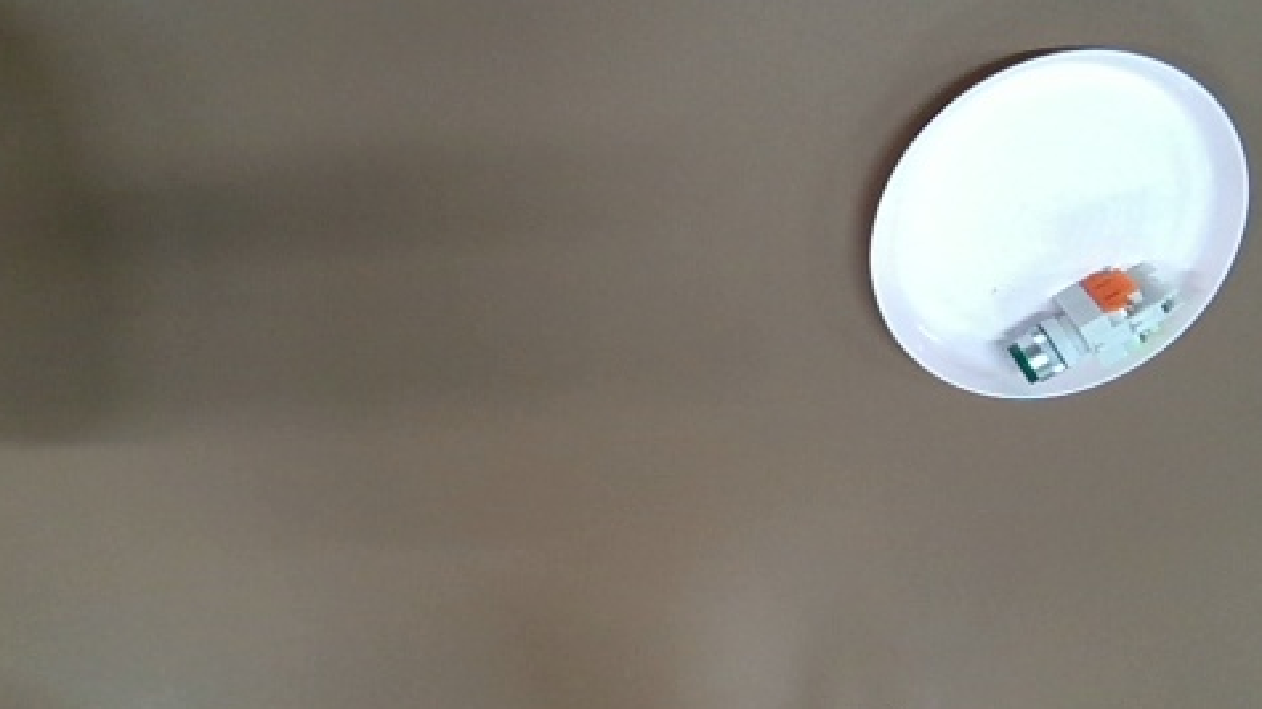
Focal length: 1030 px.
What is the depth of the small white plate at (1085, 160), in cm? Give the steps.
Physical span: about 18.7 cm
Opposite edges: (875, 224), (1244, 224)
Span in the image = 1244 - 875 = 369 px
Depth = focal length * physical span / span in the image = 1030 * 18.7 / 369 = 52.2 cm
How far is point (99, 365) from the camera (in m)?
0.565
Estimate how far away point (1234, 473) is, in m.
0.600
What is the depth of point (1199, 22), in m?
0.479
